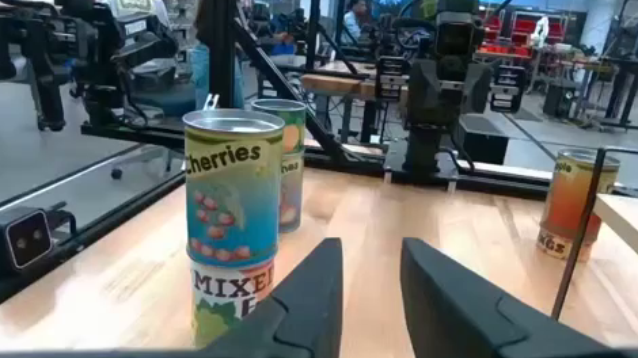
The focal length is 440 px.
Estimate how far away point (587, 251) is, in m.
0.533
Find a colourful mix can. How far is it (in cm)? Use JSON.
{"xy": [292, 148], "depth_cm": 50.7}
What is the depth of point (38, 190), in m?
2.729
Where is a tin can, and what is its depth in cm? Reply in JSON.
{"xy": [232, 134], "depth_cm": 27.0}
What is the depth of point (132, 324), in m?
0.361
